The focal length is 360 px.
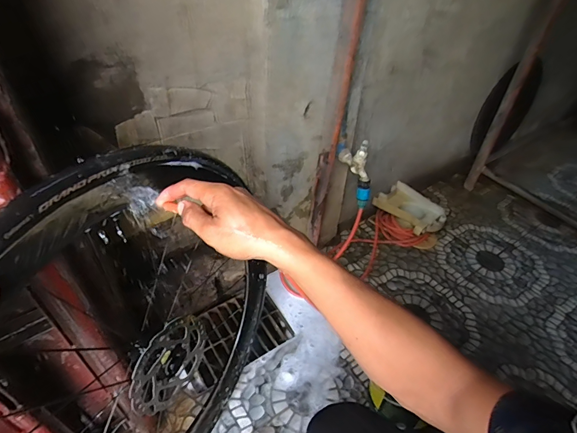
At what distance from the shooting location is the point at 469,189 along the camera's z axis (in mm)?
1529

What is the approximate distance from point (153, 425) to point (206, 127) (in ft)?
2.23

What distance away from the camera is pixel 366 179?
0.90m

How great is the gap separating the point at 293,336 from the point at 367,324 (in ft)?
2.28

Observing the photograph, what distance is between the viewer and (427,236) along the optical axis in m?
1.28

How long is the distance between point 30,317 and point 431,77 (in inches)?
47.25

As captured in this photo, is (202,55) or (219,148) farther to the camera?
(219,148)

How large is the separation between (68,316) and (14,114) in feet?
0.88

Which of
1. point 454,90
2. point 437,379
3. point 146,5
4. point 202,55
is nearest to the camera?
point 437,379

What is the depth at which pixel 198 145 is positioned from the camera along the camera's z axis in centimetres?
83.0

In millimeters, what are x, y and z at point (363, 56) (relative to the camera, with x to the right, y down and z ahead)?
(183, -389, 865)

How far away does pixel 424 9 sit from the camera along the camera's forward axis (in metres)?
0.98

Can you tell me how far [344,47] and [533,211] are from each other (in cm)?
116.5

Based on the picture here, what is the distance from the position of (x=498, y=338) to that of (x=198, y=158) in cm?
97.2

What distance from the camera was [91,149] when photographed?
2.215ft

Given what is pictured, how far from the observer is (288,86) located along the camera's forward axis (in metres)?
0.77

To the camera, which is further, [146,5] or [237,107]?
[237,107]

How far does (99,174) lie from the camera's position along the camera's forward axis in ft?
1.37

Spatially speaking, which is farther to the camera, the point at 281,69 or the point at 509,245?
the point at 509,245

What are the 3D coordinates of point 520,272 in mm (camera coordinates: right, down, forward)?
(789, 188, 1200)

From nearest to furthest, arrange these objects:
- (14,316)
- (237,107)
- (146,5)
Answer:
(14,316) → (146,5) → (237,107)

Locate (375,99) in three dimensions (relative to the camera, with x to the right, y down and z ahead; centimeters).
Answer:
(26.0, -34.7, 105.4)

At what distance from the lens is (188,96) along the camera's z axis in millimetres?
745
